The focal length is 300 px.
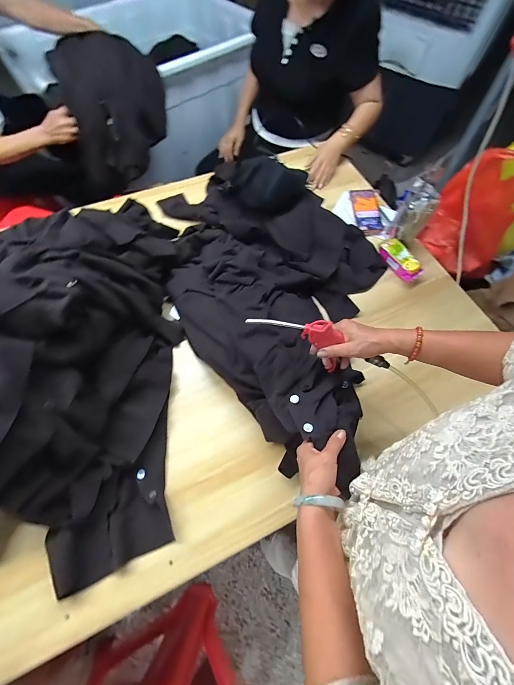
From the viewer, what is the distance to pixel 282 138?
1103 mm

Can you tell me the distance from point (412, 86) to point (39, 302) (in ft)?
7.24

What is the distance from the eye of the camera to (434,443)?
29.6cm

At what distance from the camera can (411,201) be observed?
746 mm

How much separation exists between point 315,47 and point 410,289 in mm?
736

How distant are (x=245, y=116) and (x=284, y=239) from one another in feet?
2.45

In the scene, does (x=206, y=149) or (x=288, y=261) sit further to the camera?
(x=206, y=149)

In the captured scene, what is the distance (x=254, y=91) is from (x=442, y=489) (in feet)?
4.22

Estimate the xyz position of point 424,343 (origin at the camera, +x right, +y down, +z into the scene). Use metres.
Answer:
(0.257, 0.001, 0.452)

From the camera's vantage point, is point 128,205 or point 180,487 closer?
point 180,487

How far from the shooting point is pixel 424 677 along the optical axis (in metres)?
0.20

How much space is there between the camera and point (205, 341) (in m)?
0.65

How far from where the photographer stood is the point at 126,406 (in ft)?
1.99

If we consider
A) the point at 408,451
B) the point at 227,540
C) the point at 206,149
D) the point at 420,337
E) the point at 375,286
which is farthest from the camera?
the point at 206,149

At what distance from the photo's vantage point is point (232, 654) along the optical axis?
101.3cm

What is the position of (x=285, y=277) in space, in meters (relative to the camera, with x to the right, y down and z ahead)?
(0.071, -0.160, 0.732)

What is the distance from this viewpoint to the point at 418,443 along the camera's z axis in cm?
31.7

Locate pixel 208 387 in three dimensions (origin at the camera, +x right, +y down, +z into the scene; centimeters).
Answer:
(-10.9, 10.2, 67.8)

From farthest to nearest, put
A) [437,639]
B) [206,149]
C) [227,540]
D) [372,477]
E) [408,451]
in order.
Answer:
[206,149]
[227,540]
[372,477]
[408,451]
[437,639]

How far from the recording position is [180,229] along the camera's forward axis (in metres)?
0.89

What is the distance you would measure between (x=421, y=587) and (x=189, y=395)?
538 millimetres

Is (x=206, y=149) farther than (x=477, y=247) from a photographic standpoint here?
Yes

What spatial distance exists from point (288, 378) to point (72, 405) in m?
0.38
